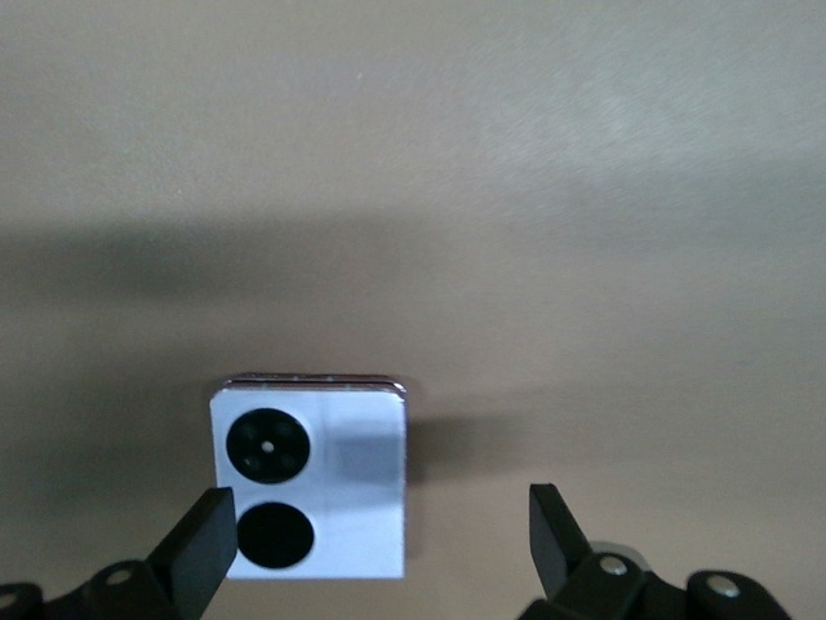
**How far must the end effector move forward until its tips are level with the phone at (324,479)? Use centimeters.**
The fingertips would draw even with the phone at (324,479) after a forward move of 2.2 centimeters.

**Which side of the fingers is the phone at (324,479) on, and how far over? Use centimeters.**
The arm's lateral step to align the jaws with the phone at (324,479) is 2.3 centimeters left.

